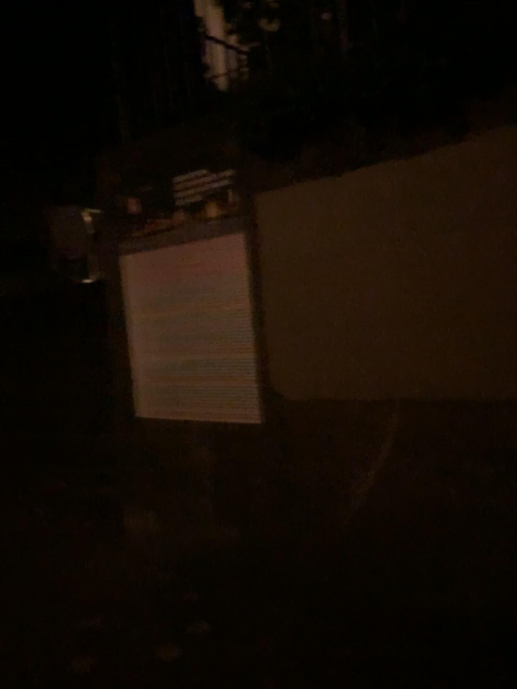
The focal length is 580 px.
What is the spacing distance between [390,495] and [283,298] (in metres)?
0.95

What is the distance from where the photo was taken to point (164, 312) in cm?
300

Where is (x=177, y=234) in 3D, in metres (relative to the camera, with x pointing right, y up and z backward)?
(-0.40, 0.51, -2.90)

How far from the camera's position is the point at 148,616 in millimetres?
2742

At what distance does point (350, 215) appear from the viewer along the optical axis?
235 centimetres

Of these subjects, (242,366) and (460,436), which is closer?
(460,436)

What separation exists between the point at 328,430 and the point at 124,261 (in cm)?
146

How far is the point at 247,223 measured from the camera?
265cm

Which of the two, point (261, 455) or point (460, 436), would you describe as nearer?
point (460, 436)

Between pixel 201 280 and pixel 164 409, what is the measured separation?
73cm

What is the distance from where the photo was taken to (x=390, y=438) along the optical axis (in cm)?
233

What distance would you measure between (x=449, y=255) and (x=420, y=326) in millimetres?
284

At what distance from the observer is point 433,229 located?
85.0 inches

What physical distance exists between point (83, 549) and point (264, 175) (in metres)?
2.51

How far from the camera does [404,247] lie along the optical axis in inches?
87.9

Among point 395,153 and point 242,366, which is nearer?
point 395,153

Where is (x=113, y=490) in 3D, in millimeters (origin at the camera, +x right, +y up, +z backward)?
(-843, -894, -3383)

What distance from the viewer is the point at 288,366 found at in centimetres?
260

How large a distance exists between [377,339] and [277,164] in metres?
0.88

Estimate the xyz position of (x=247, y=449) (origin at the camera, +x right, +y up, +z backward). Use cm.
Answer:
(-5, -54, -277)

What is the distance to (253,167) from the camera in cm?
260
